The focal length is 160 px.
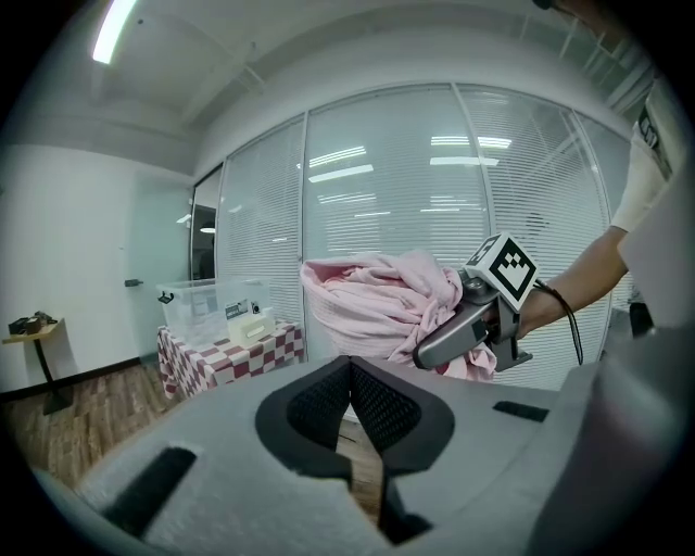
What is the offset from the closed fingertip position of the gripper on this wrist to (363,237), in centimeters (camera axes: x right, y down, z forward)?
(7.3, -27.3, 78.2)

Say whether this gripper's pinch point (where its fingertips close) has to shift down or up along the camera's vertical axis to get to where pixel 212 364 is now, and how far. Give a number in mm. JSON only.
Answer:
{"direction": "down", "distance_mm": 291}

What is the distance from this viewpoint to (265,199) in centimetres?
113.5

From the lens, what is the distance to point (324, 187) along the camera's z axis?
954mm

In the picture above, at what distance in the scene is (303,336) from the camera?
1.05m

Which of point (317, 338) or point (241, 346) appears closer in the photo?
point (241, 346)

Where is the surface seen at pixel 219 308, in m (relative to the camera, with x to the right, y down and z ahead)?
(-0.651, 0.163, 0.698)

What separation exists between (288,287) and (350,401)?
1084mm

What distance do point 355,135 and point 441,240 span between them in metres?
0.85

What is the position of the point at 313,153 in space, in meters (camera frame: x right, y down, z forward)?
(-0.245, -0.857, 0.969)

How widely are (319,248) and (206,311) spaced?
703 mm

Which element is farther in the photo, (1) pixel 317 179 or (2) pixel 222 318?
(1) pixel 317 179

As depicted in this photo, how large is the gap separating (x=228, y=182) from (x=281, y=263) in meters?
1.16

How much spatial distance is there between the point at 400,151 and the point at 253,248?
123.5 centimetres

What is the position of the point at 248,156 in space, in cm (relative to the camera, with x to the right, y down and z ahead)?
(-95.4, -114.2, 120.8)

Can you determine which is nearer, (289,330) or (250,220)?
(289,330)

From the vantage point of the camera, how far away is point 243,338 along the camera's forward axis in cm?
65.4

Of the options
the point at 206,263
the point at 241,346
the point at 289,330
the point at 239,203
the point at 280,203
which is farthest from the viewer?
the point at 206,263

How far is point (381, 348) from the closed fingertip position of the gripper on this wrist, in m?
0.04

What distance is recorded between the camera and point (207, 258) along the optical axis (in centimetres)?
186.9

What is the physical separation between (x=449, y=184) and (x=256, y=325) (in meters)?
1.22

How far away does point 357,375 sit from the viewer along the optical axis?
91 mm

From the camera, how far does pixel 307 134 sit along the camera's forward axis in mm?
977

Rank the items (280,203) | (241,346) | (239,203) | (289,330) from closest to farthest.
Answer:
(241,346) → (289,330) → (280,203) → (239,203)

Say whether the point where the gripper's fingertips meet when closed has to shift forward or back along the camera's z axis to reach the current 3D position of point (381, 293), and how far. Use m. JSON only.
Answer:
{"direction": "forward", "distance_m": 0.049}

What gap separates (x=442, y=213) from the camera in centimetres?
74.0

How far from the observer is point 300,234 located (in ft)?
3.37
